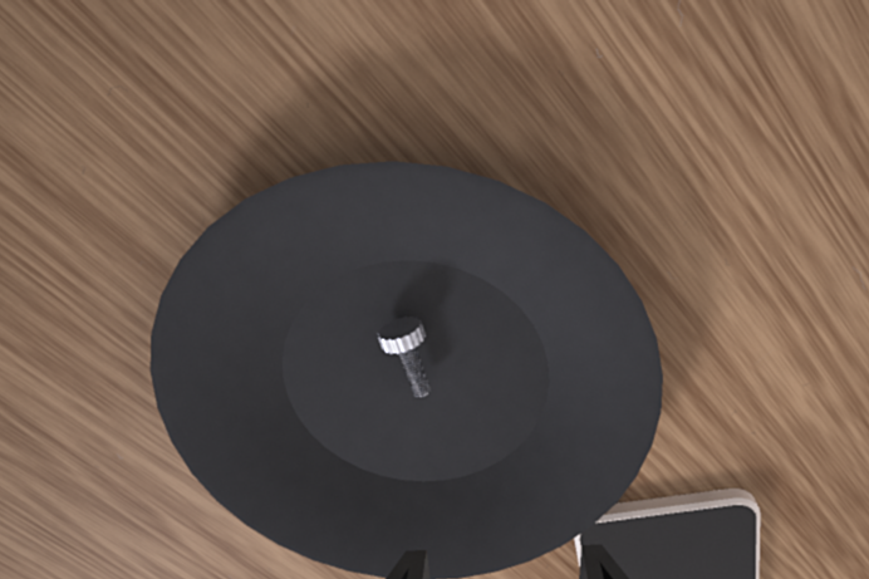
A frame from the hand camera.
Question: How far away along the pointing direction is pixel column 322, row 366 from the gripper fingertips (meters)?
Answer: 0.10 m

Question: The bolt — how far ahead of the fingertips along the approach axis (meters)?
Answer: 0.09 m

Question: How much further along its pointing direction must the tool tip go to reach the level of the plate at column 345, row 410 (meters)?
Answer: 0.10 m

Question: Should the hand be moved left or right to match up with pixel column 470, row 541?
Answer: left

Question: left or right for the plate
Answer: left

Question: From the tips of the fingers, how far forward along the approach axis is pixel column 148, row 312 (meters)?
Answer: 0.11 m

Question: Would a move to the left bring the gripper in line with the bolt?
Answer: yes

Question: How far forward until the jaws are level with pixel column 470, row 541 (meters)?
Answer: 0.09 m

